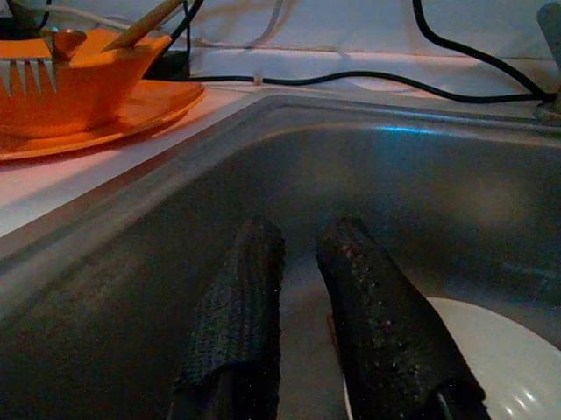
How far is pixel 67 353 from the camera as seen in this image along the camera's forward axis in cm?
14.3

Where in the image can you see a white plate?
(478, 358)

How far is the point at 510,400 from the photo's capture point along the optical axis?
0.236 m

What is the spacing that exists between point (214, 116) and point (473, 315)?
0.877 ft

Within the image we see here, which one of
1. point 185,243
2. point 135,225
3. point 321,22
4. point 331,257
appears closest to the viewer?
point 331,257

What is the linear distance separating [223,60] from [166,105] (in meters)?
0.157

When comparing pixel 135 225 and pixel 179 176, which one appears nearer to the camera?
pixel 135 225

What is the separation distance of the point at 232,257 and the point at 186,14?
386mm

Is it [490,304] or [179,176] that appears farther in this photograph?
[490,304]

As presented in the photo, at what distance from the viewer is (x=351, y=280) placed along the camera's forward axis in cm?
7.2

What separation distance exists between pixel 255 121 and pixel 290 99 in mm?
61

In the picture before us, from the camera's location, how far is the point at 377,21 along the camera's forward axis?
13.31 inches

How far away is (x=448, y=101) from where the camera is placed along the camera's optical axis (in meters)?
0.328

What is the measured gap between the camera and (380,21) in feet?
1.104

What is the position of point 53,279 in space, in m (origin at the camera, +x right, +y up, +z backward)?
(-0.091, -0.030, -0.142)

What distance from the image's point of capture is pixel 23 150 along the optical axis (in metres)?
0.224

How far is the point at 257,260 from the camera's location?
0.247 feet

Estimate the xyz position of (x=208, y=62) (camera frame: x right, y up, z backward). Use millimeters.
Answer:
(-84, 173, -423)
